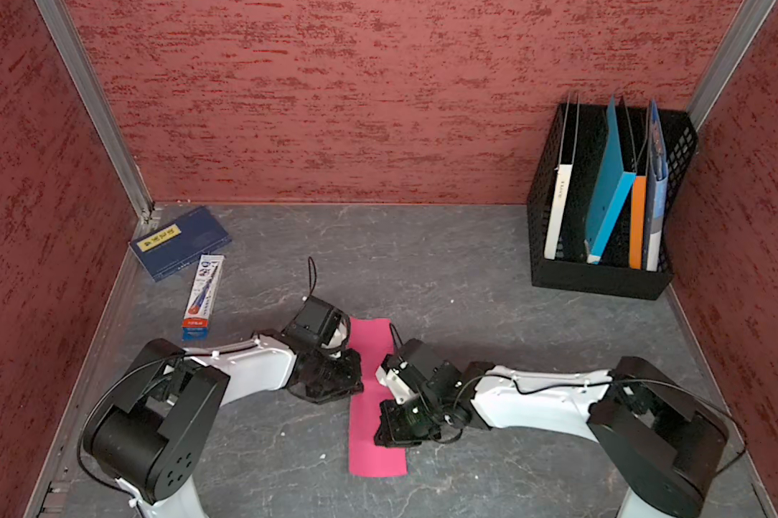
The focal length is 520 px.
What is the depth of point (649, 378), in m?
0.51
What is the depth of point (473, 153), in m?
1.16
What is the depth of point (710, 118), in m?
1.03
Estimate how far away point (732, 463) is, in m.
0.51
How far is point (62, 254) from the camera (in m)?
0.95
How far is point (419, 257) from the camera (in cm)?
114.0
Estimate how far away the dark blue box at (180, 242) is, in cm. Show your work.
Opposite edges: (141, 263), (219, 221)
Real span ≈ 19.1 cm
Span in the image = √((219 - 141)² + (263 - 221)²) = 89 px
Distance from the camera = focal length · real span / span in the image = 520 · 19.1 / 89 = 111.6 cm
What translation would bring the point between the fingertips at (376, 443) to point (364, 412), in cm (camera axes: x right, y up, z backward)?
-2.1, 4.6, -1.6
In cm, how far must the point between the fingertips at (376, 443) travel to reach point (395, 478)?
6.3
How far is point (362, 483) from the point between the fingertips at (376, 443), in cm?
6.7
